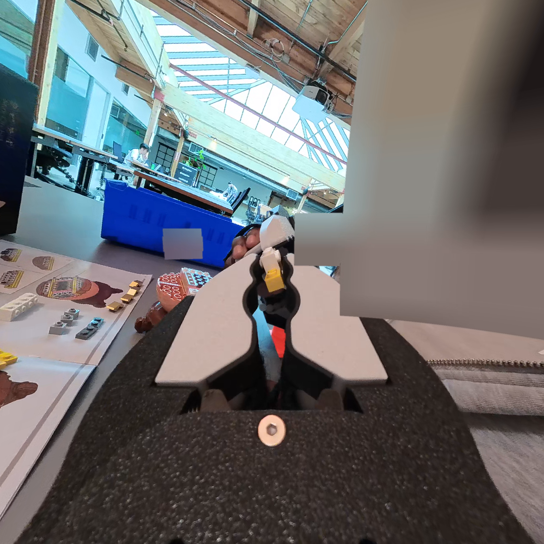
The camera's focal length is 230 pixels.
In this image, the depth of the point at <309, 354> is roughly 70 mm.
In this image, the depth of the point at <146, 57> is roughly 4650 mm.
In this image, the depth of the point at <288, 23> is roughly 3228 mm.
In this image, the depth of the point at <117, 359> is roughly 187 mm.
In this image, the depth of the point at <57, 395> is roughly 138 mm.
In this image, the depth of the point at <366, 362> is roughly 68 mm.
